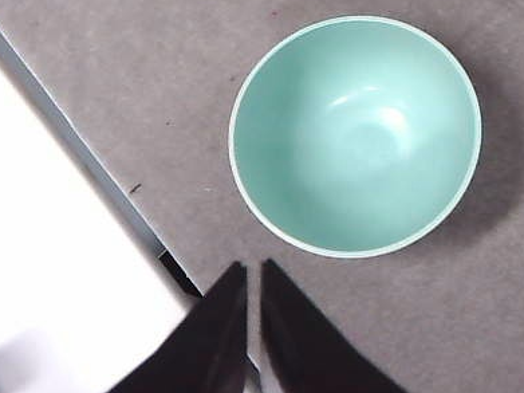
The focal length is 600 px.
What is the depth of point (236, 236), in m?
0.35
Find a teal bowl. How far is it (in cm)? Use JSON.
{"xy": [354, 134], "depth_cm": 33.9}
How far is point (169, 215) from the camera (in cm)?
36.4
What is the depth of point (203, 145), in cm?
37.1
